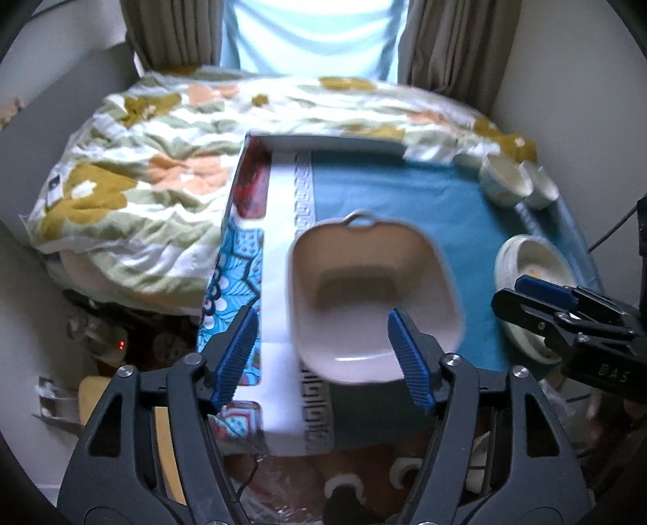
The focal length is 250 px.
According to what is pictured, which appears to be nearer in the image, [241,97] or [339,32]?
[241,97]

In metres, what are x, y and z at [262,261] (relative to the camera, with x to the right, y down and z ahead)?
(-0.070, 0.016, 0.277)

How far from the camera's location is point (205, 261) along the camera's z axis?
464 millimetres

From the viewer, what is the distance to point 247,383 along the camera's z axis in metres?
0.200

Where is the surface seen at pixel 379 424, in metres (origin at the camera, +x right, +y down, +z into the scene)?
(0.052, 0.167, 0.186)

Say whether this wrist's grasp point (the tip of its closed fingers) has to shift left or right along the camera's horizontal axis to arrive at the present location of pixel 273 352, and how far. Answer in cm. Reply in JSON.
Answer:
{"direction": "left", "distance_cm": 4.9}

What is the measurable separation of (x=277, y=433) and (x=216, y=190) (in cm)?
56.9

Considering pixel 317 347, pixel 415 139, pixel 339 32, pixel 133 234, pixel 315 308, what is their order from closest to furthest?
pixel 317 347 < pixel 315 308 < pixel 133 234 < pixel 415 139 < pixel 339 32

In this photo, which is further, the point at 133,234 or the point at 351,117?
the point at 351,117

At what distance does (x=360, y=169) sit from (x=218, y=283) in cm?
27.0

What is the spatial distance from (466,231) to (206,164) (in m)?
0.678

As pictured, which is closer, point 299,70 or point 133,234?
point 133,234

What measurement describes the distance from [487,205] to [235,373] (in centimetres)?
45.6

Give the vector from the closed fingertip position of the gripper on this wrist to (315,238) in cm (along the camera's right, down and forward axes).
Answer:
(-0.8, -4.2, 10.3)

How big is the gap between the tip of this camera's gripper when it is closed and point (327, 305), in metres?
0.125

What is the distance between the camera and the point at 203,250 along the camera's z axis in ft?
1.536

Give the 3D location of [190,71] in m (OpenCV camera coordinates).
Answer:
(-0.697, -0.912, 0.917)

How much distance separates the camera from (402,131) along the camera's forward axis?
0.725m

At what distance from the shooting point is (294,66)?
3.840 ft

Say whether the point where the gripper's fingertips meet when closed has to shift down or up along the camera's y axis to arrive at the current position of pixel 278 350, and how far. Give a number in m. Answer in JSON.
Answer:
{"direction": "down", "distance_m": 0.066}

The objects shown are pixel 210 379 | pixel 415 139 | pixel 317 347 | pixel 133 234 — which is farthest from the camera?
pixel 415 139

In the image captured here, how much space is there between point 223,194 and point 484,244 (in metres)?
0.569

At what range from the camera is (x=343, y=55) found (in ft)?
3.759

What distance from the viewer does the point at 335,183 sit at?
1.175 feet

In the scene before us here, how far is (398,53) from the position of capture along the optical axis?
1.111 m

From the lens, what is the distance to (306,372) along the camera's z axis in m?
0.213

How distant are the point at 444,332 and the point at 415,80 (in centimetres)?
151.7
